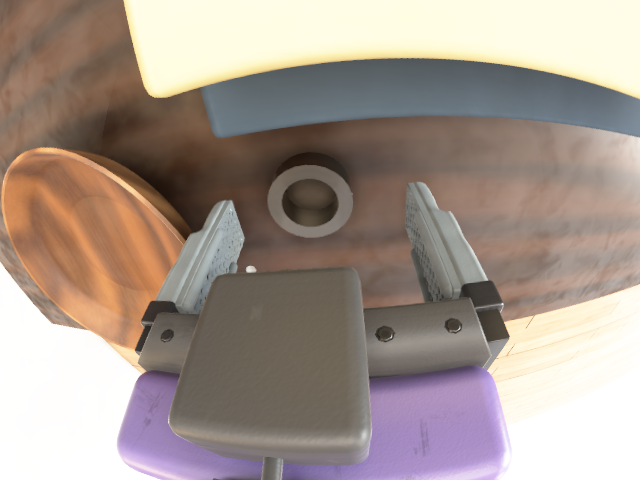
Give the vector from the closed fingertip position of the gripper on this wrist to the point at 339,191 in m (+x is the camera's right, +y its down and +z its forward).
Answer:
(0.011, -0.011, -0.003)

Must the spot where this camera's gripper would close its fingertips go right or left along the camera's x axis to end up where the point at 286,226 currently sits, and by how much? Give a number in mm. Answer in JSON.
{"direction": "left", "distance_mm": 20}

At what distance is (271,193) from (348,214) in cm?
4.5

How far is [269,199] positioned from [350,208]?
0.046m

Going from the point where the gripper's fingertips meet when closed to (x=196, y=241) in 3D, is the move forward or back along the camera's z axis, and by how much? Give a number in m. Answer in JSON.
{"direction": "back", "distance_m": 0.033}

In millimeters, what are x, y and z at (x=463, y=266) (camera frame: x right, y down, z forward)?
(50, 9, 92)

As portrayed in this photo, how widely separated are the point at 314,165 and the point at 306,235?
0.152ft

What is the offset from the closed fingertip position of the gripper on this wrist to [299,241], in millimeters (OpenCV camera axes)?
(-14, 17, 43)

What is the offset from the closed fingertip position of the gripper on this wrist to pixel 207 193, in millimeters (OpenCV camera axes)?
(-73, -15, 19)

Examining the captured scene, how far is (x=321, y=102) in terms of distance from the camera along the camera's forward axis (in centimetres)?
10.8

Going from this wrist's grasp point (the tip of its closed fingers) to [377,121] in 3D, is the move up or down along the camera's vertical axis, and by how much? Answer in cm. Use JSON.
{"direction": "up", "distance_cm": 4.9}

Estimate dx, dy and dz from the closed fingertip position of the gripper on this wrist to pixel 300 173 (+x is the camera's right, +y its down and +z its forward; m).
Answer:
(-0.010, -0.019, -0.010)

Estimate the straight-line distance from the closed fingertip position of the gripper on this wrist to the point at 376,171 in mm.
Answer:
42

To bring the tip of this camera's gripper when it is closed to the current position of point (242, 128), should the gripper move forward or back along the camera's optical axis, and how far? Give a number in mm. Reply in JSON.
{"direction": "back", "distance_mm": 42}

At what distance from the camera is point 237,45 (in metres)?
0.050

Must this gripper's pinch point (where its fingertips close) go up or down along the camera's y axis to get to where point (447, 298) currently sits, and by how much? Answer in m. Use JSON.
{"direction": "down", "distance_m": 0.036}

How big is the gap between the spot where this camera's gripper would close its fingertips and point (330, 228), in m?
0.017

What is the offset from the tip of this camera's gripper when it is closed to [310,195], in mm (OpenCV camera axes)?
(-6, -12, 19)

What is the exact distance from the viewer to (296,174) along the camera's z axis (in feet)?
0.486

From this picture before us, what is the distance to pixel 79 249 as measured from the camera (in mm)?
205
